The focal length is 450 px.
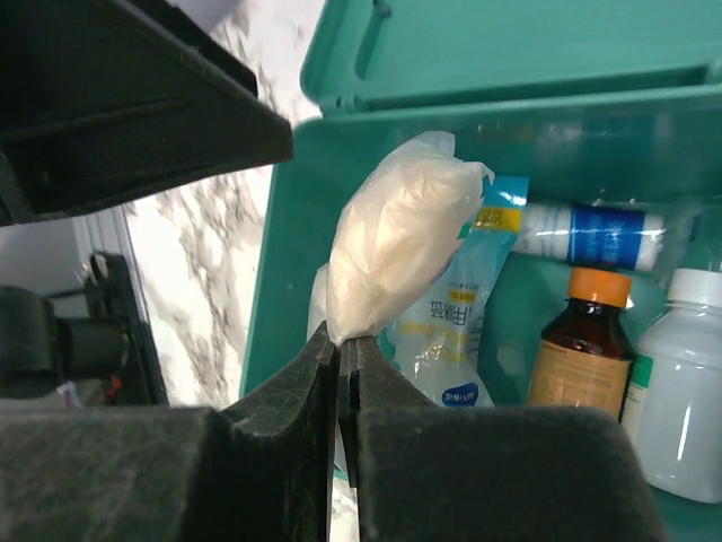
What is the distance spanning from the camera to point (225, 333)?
39.6cm

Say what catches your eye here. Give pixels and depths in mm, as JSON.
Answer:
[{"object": "blue label", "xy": [598, 235], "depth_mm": 225}, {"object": "orange cap", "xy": [600, 287], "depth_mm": 217}, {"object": "upright white plastic bottle", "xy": [688, 395], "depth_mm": 190}]

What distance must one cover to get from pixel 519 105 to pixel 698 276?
12.0 centimetres

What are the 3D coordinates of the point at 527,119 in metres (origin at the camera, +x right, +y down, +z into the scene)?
(0.063, -0.059, 0.170)

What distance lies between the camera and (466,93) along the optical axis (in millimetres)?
177

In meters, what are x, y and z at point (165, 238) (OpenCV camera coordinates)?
(-0.202, -0.035, 0.451)

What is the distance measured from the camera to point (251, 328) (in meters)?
0.214

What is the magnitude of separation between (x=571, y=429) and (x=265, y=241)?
19.5cm

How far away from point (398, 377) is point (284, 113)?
343 mm

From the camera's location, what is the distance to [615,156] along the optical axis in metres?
0.189

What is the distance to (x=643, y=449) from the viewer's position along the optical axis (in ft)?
0.649

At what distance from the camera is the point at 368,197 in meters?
0.135

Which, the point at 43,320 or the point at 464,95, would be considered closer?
the point at 464,95

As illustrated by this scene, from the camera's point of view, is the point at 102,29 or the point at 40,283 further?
the point at 40,283

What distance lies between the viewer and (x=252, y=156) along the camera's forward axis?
145 millimetres

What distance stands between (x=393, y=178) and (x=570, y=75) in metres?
0.082

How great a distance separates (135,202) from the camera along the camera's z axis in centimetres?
48.4

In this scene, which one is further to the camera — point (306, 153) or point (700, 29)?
point (306, 153)
